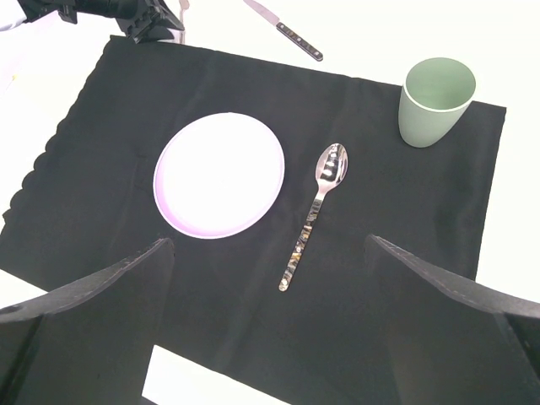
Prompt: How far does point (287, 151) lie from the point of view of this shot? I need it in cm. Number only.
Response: 49.1

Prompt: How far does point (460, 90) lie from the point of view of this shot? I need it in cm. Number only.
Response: 38.3

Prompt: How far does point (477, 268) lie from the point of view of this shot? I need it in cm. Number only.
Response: 38.7

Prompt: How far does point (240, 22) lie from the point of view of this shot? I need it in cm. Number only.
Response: 60.8

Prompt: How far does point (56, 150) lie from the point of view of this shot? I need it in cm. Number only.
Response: 58.8

